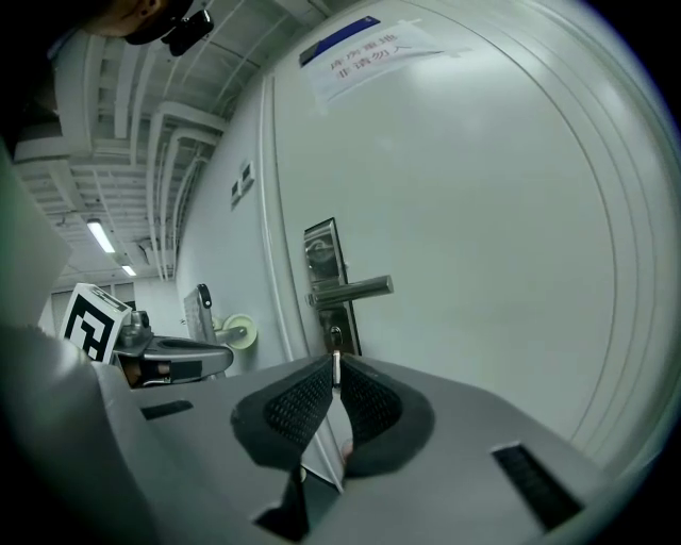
Which is the more distant of point (304, 292) and point (330, 221)? Point (304, 292).
Distance from point (265, 231) to the keyhole at (335, 336)? Roughly is fine. Spell it out. Thirty-two centimetres.
Depth of the keyhole at (335, 336) from the viewer? Roughly is fine. Spell it out. Twenty-eight centimetres.
How far away from the viewer does point (384, 226) sit? Roughly is fine. Spell it out. Twenty-three centimetres.
What distance is point (435, 166) from the camera at? Roughly is fine. Spell it out. Eighteen centimetres.
Taking 70 centimetres as the threshold, is point (299, 197) beyond it from the camera? Answer yes or no. No.
In this picture, how far from the camera is point (388, 256)? Roughly is fine. Spell it out. Twenty-three centimetres.
